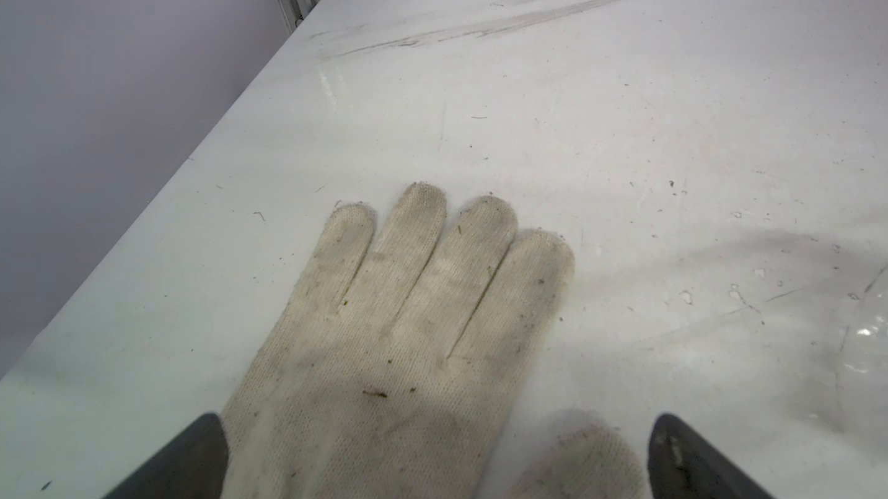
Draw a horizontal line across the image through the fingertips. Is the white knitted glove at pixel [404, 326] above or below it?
above
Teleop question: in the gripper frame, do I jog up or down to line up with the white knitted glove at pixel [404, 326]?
down
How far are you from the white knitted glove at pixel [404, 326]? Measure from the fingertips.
8.2 centimeters
